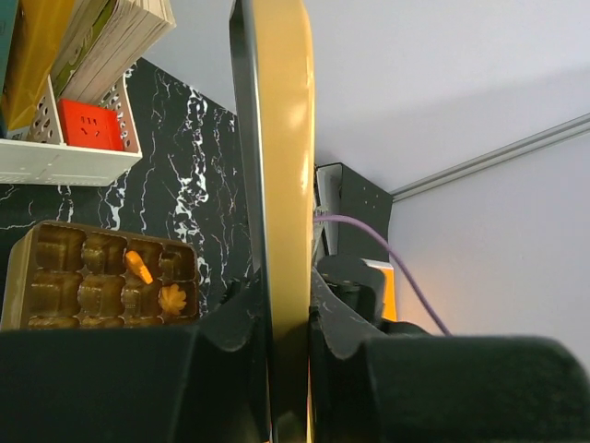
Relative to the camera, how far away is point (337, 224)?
772 millimetres

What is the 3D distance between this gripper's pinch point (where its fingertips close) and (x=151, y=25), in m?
0.310

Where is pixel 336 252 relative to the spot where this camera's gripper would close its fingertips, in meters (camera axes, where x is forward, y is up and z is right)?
(0.613, -0.039, 0.086)

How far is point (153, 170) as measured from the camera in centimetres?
51.6

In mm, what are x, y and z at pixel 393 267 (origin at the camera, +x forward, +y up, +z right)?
(1012, -119, 272)

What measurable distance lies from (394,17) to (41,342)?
1.995ft

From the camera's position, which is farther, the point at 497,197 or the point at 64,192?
the point at 497,197

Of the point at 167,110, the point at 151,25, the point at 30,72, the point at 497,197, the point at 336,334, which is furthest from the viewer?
the point at 497,197

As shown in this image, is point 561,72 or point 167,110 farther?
point 561,72

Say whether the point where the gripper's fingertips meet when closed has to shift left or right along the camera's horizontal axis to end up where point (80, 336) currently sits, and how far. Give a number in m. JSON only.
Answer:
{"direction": "left", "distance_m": 0.018}

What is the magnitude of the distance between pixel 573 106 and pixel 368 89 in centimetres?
46.2

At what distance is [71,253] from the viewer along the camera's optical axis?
0.366 metres

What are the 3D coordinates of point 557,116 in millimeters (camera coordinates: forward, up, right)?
(776, 236, 570)

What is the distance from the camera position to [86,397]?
3.0 centimetres

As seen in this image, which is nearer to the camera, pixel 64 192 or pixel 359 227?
pixel 64 192

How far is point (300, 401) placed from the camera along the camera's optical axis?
3.77 inches

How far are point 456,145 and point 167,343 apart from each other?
3.057ft

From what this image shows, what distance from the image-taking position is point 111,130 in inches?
16.12

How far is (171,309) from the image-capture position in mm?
425

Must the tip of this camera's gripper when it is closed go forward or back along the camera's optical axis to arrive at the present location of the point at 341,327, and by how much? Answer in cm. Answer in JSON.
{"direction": "back", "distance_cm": 6.7}

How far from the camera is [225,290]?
0.543m

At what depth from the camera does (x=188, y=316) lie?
433 millimetres

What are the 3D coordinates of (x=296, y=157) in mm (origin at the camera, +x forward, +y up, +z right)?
(72, 14, 0)

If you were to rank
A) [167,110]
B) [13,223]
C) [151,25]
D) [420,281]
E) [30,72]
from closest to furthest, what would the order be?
[30,72] → [151,25] → [13,223] → [167,110] → [420,281]

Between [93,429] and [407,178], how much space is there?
3.358ft

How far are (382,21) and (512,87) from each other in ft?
1.063

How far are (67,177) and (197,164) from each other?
216 mm
